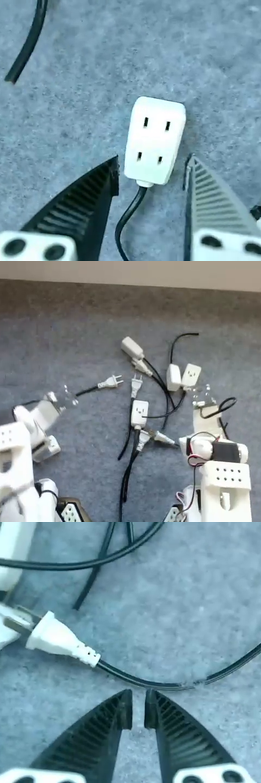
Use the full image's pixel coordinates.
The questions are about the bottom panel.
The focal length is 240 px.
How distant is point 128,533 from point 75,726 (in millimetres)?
110

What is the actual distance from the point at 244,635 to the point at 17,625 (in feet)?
0.44

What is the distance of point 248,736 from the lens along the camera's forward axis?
6.24 inches

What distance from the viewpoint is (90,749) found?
88 millimetres

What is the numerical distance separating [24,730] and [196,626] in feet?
0.41

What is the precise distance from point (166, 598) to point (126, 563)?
3.2cm

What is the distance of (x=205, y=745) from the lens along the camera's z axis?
8.7 centimetres

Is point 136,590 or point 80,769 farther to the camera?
point 136,590

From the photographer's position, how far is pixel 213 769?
75 millimetres

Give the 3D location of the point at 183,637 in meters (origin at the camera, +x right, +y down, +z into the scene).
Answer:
(0.033, -0.010, 0.151)

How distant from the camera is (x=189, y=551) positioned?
0.476ft

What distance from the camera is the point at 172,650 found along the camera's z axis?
0.15m

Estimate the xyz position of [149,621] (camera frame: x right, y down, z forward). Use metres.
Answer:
(0.012, -0.019, 0.150)

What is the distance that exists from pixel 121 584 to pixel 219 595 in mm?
60

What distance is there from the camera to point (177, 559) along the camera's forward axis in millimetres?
146

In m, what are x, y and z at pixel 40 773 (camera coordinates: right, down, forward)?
(-0.027, 0.036, 0.076)

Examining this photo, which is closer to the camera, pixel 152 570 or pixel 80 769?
pixel 80 769

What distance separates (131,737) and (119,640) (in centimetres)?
6.3

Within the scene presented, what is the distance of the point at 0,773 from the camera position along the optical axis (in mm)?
160

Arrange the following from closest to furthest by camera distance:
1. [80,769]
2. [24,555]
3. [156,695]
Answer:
[80,769] < [156,695] < [24,555]

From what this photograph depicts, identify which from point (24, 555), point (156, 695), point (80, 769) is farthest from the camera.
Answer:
point (24, 555)

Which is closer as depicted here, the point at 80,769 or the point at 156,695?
the point at 80,769

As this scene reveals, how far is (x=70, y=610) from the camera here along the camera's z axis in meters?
0.15
